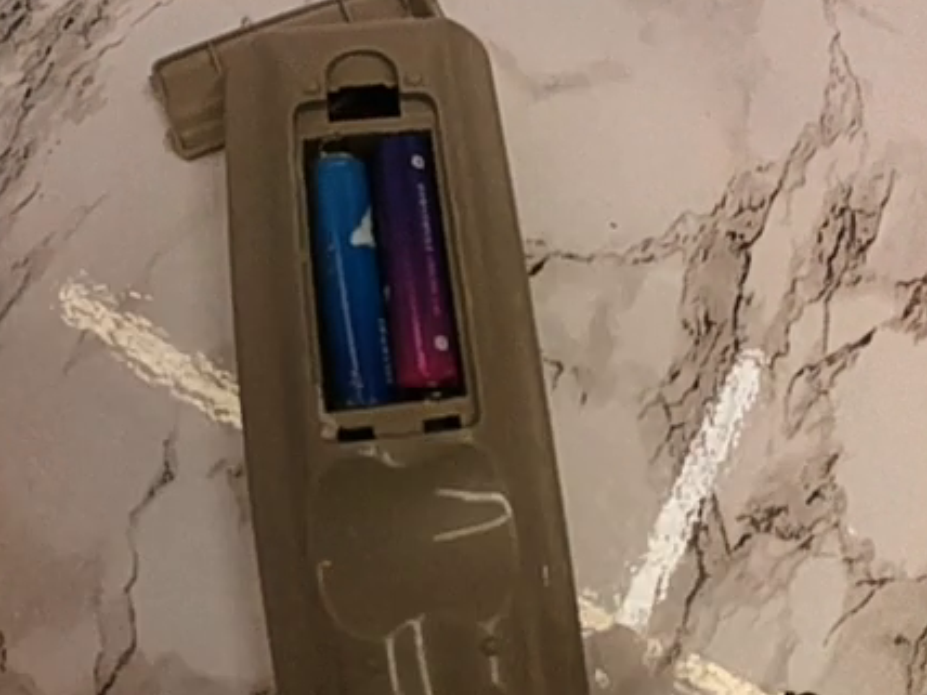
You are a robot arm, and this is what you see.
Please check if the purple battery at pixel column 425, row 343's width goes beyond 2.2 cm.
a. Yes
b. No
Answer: b
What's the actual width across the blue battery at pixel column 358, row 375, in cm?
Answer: 1.0 cm
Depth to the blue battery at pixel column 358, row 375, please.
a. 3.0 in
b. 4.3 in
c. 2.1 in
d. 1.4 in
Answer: b
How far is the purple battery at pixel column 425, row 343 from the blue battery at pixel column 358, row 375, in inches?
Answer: 0.4 in
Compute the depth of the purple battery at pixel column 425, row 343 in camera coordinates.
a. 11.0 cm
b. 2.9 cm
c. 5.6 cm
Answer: a
